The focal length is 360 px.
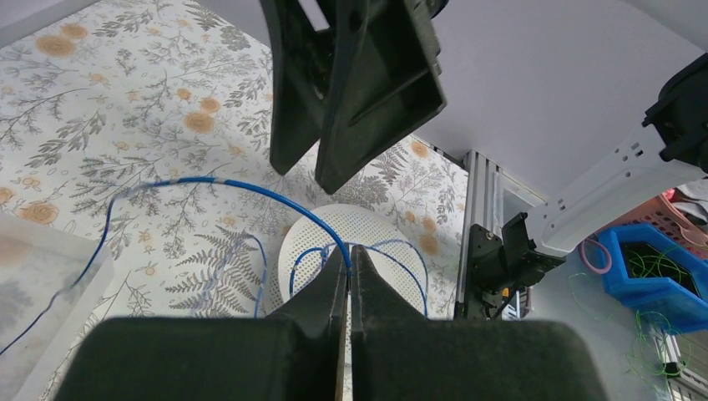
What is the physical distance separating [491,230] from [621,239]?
357 mm

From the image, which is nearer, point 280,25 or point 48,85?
point 280,25

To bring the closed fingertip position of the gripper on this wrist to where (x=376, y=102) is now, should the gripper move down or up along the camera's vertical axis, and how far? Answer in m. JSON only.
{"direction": "up", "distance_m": 0.070}

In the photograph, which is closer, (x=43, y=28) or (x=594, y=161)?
(x=43, y=28)

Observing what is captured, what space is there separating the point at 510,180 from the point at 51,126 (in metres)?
0.826

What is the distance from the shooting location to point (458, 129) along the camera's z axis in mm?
793

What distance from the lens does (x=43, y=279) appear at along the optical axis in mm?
345

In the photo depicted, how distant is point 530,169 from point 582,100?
0.187 meters

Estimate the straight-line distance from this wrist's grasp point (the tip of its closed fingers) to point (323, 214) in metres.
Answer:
0.308

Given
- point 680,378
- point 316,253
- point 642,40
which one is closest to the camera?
point 316,253

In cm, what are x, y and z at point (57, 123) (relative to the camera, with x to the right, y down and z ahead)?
(-35.9, -9.7, 42.7)

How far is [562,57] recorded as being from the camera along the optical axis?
630 millimetres

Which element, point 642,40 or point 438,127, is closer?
point 642,40

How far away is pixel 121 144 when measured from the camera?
17.75 inches

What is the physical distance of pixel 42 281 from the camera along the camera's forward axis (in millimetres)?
344

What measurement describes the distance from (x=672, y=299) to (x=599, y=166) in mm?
513

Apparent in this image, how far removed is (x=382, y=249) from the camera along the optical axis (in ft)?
1.547

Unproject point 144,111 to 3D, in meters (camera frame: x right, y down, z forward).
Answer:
(-0.290, -0.127, 0.489)

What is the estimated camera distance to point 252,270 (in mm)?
446

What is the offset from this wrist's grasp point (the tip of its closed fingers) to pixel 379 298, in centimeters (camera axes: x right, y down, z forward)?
(0.8, 0.4, -6.1)

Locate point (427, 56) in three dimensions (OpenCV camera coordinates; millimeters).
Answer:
(36, -74, 179)

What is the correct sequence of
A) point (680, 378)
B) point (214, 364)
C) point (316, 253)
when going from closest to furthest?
point (214, 364), point (316, 253), point (680, 378)

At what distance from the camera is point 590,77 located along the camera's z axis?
2.108ft

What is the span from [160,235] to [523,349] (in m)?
0.455

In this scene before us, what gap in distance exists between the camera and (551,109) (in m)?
0.705

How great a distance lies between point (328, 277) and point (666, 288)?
861 mm

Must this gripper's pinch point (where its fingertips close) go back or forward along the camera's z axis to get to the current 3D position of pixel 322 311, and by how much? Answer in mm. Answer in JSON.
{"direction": "back", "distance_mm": 70}
